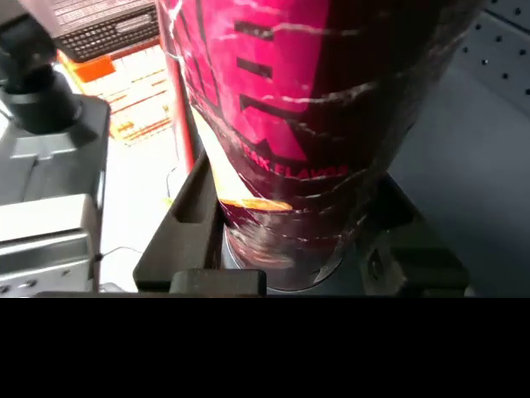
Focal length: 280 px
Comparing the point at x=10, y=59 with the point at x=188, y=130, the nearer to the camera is the point at x=188, y=130.
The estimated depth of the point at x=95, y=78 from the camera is 591 mm.
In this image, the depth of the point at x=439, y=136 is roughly 248 mm.
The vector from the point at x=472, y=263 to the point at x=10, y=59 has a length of 484 mm.
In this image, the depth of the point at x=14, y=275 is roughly 309 mm.
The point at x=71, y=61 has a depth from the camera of 543 mm.
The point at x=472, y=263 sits 181 mm from the camera.
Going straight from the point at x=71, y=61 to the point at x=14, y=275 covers 406 mm.
